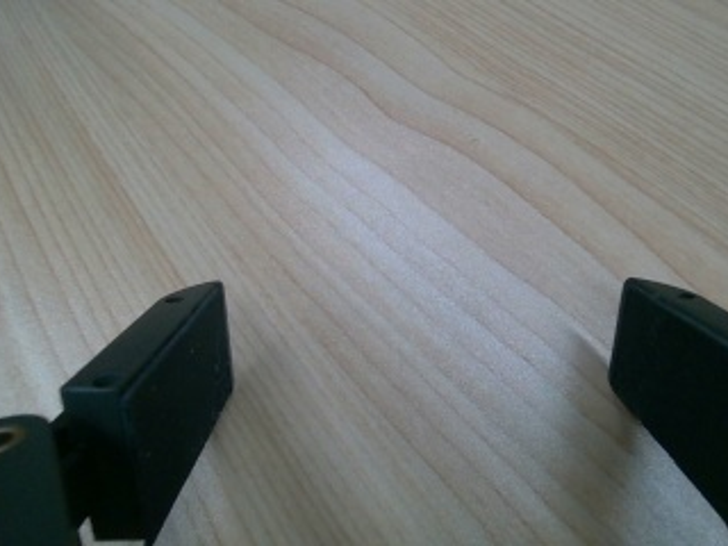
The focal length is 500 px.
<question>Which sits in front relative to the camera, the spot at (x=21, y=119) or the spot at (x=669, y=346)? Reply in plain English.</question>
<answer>Pretty sure it's the spot at (x=669, y=346).</answer>
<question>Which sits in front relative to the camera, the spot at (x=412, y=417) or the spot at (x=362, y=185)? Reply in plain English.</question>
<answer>Pretty sure it's the spot at (x=412, y=417).</answer>
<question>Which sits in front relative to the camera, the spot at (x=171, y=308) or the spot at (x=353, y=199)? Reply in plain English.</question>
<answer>Pretty sure it's the spot at (x=171, y=308).</answer>
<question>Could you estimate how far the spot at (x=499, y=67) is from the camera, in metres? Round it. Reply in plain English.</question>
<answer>Approximately 0.15 m.</answer>
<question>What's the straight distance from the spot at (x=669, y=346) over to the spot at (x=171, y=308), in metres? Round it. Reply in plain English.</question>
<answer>approx 0.08 m</answer>
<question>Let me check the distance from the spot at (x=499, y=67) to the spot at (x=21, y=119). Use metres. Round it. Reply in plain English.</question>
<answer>It's about 0.14 m.</answer>
